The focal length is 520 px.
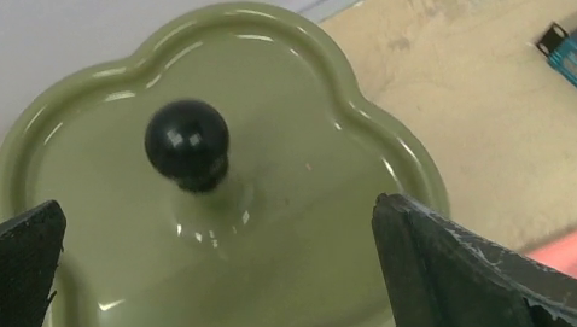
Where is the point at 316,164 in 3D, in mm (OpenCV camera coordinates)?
(13, 0, 240)

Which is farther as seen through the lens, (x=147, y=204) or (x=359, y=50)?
(x=359, y=50)

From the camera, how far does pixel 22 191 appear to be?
0.229 m

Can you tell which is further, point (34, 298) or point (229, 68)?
point (229, 68)

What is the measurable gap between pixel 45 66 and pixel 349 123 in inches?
12.57

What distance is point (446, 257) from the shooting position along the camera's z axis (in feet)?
0.342

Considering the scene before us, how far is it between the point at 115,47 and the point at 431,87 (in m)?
0.317

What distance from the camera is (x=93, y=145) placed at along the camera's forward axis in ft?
0.785

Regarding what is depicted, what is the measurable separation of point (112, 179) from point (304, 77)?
10.3 centimetres

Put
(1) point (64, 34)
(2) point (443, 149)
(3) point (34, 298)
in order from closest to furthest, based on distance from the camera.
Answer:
(3) point (34, 298)
(1) point (64, 34)
(2) point (443, 149)

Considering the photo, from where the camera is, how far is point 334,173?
9.38 inches

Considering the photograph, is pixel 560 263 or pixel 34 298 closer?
pixel 34 298

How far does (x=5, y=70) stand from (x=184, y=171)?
0.327 m

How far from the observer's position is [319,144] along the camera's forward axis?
9.58 inches

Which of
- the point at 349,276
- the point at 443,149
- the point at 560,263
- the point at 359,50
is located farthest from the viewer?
the point at 359,50

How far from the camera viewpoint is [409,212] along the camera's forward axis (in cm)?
12.8

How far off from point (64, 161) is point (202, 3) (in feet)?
0.976

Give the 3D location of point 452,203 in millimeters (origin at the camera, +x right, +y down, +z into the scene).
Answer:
(150, 36, 494)

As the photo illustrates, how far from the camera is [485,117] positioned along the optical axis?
0.525 m

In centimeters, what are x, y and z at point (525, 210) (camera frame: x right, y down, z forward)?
(21.5, 4.2, 49.2)

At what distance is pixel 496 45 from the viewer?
0.556m

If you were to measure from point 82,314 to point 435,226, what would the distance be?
163 millimetres

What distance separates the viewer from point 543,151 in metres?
0.513
